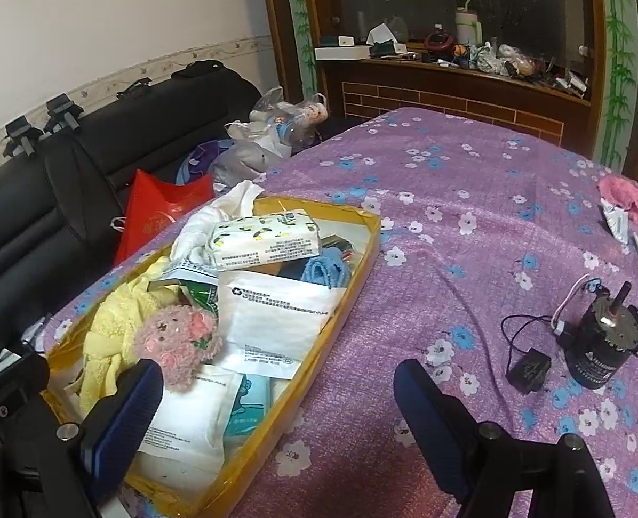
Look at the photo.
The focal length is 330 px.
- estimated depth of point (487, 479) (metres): 0.056
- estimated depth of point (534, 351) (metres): 0.214
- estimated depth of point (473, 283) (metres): 0.298
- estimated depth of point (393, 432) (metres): 0.194
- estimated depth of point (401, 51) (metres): 1.162
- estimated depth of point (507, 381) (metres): 0.212
